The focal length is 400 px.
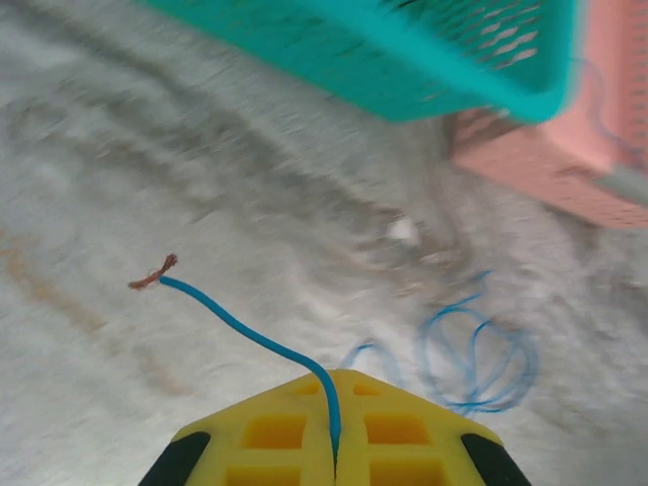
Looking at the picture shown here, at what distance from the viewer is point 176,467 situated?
5.5 centimetres

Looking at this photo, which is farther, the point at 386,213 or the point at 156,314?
the point at 386,213

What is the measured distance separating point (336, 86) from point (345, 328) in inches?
5.74

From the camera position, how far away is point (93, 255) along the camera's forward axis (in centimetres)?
19.2

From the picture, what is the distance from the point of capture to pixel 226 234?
0.721 feet

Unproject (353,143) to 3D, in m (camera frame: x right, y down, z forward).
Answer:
(0.016, -0.066, 0.261)

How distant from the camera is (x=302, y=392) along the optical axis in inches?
3.15

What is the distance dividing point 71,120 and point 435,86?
0.18 metres

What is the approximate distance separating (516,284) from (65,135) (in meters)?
0.31

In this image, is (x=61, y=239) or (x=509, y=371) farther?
(x=509, y=371)

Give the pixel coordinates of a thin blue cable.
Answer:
(244, 329)

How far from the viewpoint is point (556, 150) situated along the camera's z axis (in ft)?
0.73

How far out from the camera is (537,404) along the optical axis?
29.6 cm

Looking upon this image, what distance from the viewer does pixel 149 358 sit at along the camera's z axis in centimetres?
19.6

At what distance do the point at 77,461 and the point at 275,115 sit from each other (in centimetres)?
20.5

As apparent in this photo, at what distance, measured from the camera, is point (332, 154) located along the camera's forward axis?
253 mm

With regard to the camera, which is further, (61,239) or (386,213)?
(386,213)

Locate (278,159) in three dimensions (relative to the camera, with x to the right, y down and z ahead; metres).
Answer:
(-0.030, -0.050, 0.238)
